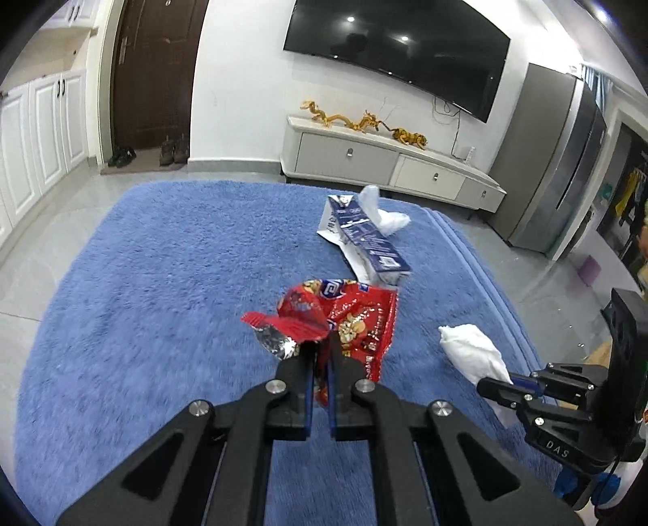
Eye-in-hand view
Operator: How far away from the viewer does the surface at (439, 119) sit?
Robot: 1.397 m
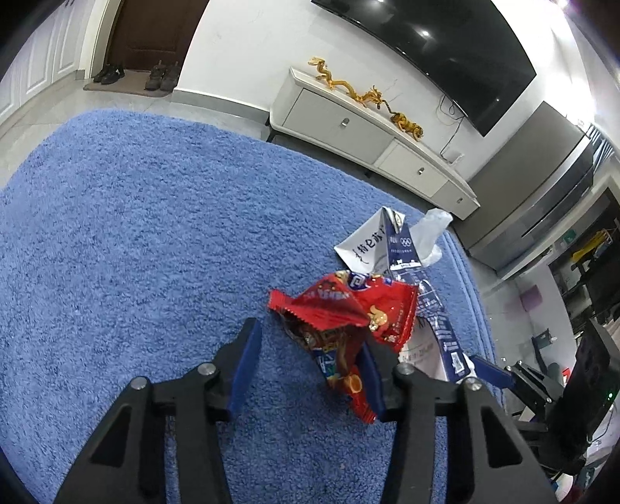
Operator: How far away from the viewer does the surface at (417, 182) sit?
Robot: 1.431 m
